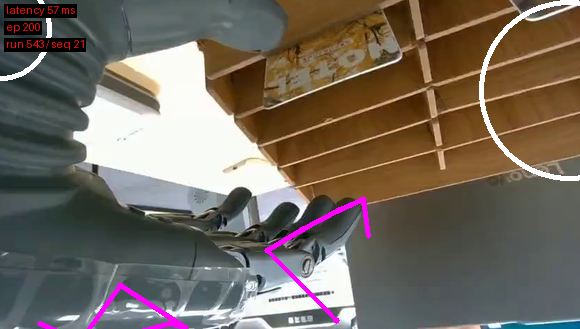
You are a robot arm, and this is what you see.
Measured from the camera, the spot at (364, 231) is twelve inches away.
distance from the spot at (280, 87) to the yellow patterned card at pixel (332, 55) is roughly one inch
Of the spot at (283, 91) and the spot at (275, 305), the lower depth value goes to the spot at (283, 91).
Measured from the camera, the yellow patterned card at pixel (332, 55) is five inches away.
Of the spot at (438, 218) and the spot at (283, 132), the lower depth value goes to the spot at (283, 132).
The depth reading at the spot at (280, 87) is five inches.
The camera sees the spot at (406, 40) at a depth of five inches.
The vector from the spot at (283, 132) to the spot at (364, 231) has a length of seven inches.
